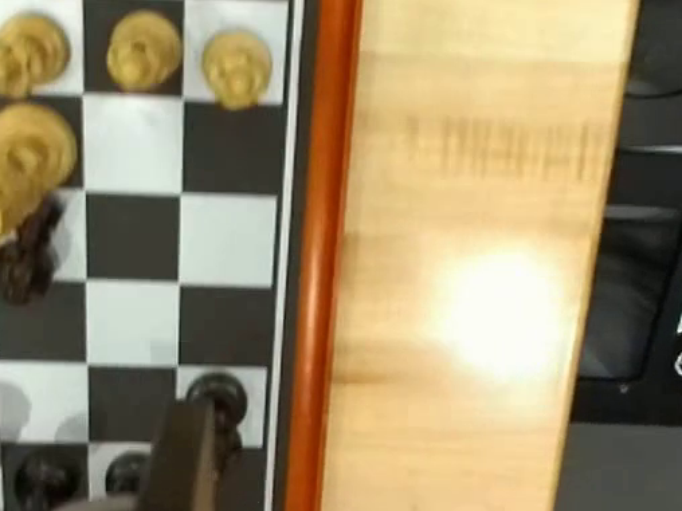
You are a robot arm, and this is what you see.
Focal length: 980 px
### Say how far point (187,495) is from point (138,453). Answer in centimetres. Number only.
33.1

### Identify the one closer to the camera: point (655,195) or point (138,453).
point (138,453)

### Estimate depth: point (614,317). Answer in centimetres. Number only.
103.2

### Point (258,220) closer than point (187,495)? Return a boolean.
false

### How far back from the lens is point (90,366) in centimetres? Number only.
42.4

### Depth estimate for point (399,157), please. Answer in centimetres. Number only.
43.2

